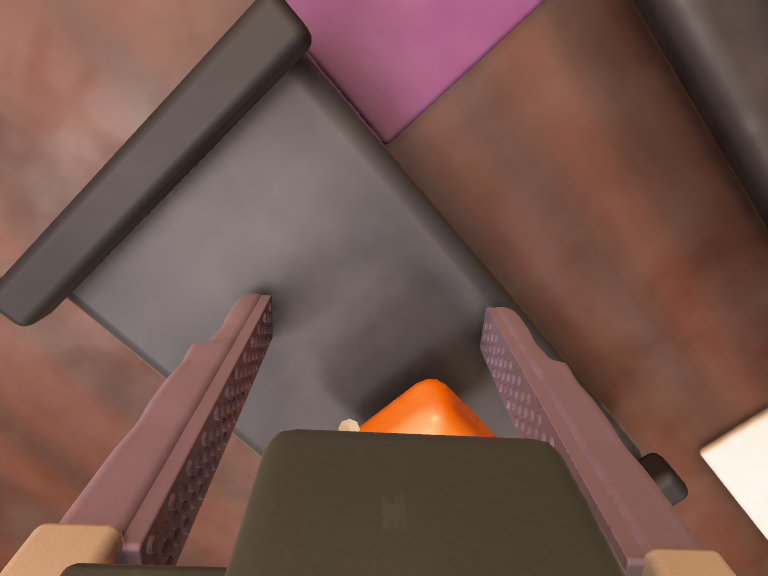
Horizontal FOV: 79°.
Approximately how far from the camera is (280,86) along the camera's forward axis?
141 mm

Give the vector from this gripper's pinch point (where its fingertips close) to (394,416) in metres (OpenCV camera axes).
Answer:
(0.005, 0.027, -0.024)

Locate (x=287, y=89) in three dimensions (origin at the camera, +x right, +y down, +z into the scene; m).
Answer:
(-0.029, -0.060, 0.141)

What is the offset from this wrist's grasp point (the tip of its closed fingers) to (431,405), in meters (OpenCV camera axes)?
(0.016, 0.022, -0.031)

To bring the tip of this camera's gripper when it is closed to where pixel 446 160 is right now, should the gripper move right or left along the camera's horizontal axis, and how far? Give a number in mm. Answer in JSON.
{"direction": "right", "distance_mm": 26}

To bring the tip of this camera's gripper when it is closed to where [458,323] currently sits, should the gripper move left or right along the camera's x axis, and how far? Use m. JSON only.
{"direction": "right", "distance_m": 0.029}

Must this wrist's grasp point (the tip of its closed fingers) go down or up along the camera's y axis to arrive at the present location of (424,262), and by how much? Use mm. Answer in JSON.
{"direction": "up", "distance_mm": 21}

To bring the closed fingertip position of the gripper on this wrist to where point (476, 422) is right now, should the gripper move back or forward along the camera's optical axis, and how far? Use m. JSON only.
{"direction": "back", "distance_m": 0.021}

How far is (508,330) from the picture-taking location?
14.9cm

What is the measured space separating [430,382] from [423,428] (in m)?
0.02

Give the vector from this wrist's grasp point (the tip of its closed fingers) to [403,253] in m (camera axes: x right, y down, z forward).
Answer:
(0.009, -0.024, -0.009)

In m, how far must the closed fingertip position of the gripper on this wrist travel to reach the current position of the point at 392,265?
0.02

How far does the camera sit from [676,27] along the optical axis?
147mm

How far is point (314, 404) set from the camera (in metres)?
0.18

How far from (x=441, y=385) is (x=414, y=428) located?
0.059ft

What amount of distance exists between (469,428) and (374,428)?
0.097 feet

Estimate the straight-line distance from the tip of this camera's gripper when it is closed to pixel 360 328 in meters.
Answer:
0.007

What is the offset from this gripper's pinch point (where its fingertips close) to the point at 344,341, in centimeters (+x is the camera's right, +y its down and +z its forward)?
(-1.2, 0.7, 0.3)

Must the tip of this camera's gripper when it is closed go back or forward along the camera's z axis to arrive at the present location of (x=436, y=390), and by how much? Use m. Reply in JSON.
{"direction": "back", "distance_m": 0.024}

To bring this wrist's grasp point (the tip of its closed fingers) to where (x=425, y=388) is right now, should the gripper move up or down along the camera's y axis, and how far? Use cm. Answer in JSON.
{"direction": "down", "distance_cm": 1.9}
